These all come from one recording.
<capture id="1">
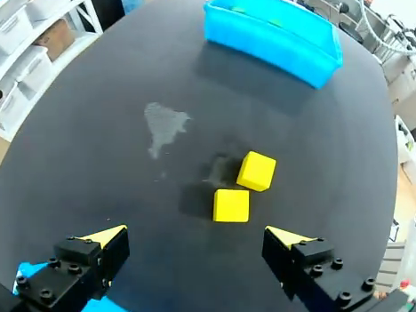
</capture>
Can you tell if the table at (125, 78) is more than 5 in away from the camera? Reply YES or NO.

YES

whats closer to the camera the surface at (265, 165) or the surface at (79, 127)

the surface at (265, 165)

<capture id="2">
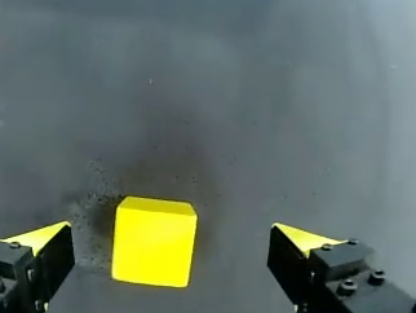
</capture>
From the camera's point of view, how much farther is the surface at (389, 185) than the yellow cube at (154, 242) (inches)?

roughly 2 in

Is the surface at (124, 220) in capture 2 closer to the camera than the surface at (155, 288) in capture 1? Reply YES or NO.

YES

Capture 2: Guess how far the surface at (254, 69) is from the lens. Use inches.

roughly 5 in

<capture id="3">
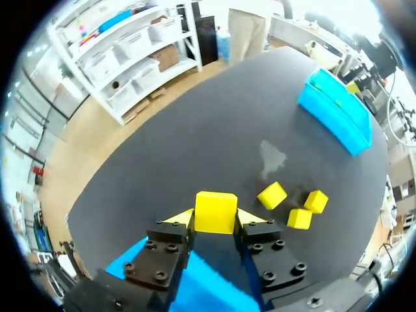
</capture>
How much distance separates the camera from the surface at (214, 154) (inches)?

roughly 10 in

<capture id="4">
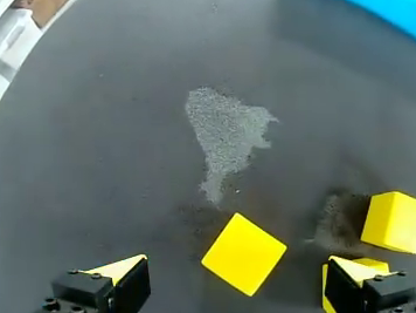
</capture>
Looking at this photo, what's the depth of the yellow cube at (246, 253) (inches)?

roughly 4 in

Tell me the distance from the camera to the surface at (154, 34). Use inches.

roughly 7 in

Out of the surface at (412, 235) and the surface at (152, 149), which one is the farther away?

the surface at (152, 149)

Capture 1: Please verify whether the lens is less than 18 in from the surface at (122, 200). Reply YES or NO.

YES

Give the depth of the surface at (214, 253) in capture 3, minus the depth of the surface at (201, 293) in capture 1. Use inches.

1 in

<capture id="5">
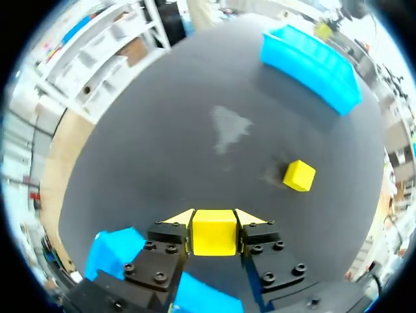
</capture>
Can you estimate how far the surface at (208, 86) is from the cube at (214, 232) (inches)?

roughly 9 in

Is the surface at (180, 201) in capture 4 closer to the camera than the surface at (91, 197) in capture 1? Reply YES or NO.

YES

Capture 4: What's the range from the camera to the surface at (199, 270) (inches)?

roughly 5 in

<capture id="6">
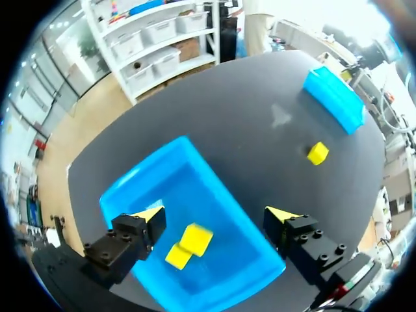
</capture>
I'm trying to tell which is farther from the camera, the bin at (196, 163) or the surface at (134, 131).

the surface at (134, 131)

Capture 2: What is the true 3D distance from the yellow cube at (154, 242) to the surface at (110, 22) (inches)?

roughly 4 in

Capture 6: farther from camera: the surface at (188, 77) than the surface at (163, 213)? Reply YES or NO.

YES

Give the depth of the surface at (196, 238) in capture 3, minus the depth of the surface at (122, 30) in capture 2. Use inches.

3 in

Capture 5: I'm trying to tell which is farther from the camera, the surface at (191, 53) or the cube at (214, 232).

the surface at (191, 53)

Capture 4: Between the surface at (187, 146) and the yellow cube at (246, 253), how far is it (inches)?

roughly 3 in

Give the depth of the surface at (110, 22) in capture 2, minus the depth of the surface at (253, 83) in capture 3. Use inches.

-7 in

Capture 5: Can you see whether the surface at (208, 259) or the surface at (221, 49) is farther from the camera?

the surface at (221, 49)

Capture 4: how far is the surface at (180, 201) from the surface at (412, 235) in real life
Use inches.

roughly 5 in

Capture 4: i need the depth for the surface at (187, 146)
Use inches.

roughly 6 in

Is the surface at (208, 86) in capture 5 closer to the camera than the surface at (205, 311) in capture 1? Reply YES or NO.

NO

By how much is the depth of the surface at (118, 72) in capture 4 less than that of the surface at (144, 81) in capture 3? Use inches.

34 in

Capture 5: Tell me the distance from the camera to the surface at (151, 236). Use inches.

roughly 3 in

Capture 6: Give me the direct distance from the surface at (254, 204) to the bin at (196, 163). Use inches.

roughly 5 in

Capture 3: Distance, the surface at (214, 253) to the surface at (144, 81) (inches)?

roughly 56 in

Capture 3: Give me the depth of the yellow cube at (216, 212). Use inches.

roughly 4 in

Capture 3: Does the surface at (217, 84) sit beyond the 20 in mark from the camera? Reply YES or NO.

NO

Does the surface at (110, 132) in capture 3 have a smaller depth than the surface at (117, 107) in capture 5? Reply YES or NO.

NO

